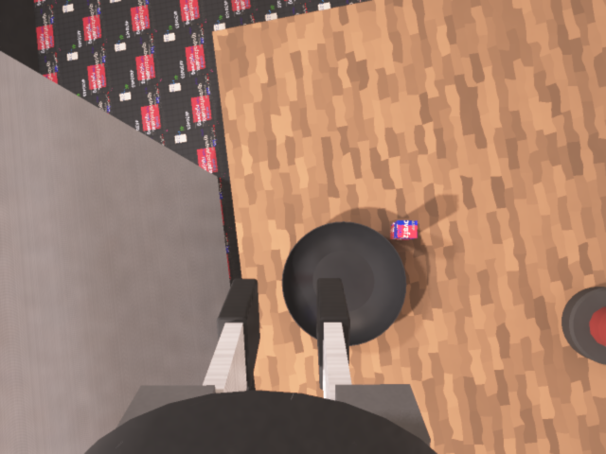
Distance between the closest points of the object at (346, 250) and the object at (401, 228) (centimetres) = 0.7
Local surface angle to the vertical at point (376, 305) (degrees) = 52
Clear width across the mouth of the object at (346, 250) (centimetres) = 14.6
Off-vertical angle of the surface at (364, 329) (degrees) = 42
